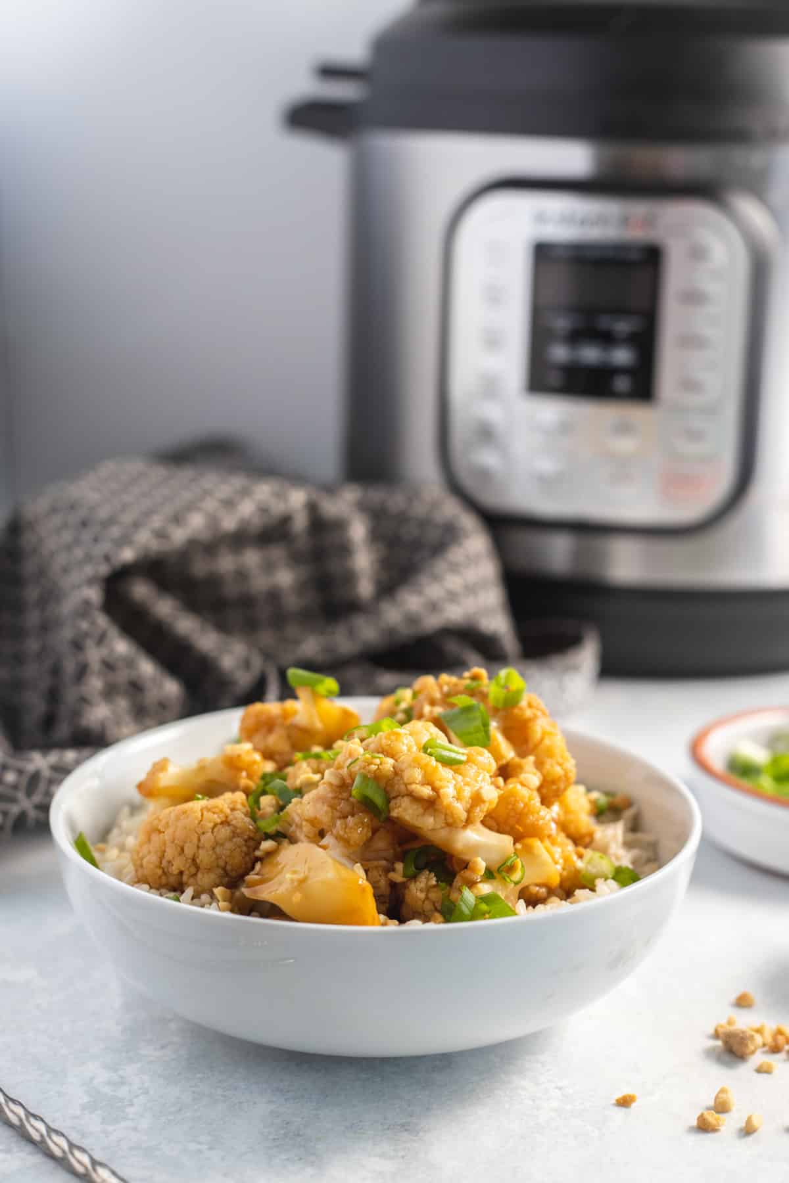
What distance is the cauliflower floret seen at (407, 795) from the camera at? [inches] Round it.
24 in
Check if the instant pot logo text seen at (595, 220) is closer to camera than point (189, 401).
Yes
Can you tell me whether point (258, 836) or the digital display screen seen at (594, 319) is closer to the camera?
Point (258, 836)
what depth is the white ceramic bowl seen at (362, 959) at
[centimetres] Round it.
58 cm
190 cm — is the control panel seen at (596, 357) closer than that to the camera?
Yes
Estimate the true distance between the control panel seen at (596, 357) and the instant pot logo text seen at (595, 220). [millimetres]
57 mm
